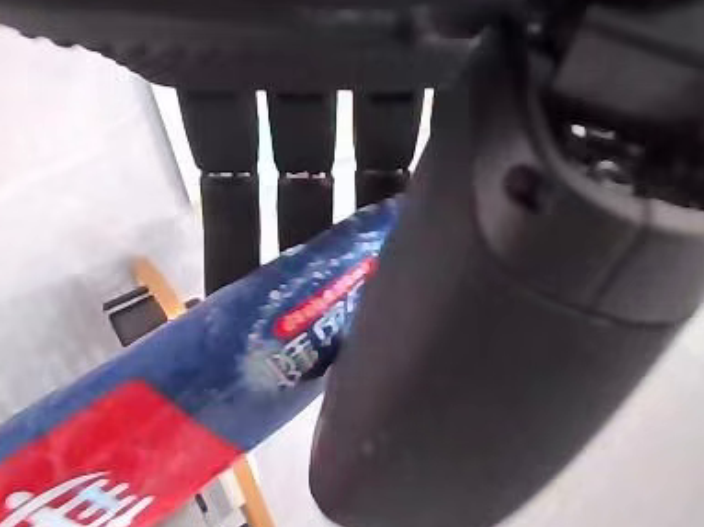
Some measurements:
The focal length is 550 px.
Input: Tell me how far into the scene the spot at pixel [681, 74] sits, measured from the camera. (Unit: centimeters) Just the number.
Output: 4.7
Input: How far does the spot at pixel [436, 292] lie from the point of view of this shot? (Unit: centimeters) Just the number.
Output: 6.4
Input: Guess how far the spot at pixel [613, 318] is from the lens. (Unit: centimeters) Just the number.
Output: 5.7
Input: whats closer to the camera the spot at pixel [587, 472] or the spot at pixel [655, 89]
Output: spot at pixel [655, 89]
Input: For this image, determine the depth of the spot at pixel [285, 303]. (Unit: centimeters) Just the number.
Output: 11.2
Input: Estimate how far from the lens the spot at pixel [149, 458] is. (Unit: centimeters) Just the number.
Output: 9.9
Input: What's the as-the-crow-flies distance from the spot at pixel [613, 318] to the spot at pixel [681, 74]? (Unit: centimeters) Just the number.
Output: 2.4
